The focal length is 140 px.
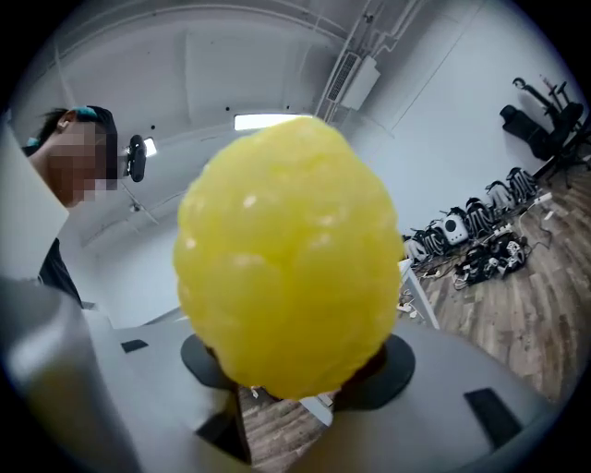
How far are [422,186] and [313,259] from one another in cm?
311.3

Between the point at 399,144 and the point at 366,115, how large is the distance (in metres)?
0.917

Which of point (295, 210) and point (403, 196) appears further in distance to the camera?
point (403, 196)

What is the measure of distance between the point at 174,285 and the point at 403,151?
4.488 m

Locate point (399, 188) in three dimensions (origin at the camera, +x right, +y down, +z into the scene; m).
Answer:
(2.074, -0.945, 2.368)

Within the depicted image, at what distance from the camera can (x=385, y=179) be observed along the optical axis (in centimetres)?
253.3

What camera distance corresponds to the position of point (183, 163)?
171.2 cm

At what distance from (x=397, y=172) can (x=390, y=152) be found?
0.408 m

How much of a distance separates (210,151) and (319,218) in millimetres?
2665

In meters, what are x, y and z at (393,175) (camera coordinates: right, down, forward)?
(1.954, -1.201, 2.348)

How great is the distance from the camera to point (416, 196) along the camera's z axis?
7.014 ft

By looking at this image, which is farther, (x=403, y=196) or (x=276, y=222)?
(x=403, y=196)

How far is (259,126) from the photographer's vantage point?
1.556 metres

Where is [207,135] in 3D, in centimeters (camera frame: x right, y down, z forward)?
(-132.4, -149.6, 160.5)

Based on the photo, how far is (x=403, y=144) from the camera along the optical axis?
1.912m

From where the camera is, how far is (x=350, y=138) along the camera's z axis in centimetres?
270.7

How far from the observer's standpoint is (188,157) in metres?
1.706

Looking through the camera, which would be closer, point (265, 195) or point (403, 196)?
point (265, 195)

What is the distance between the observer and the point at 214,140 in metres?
1.768

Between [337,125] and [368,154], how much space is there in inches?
41.25

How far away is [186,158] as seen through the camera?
1.696 metres
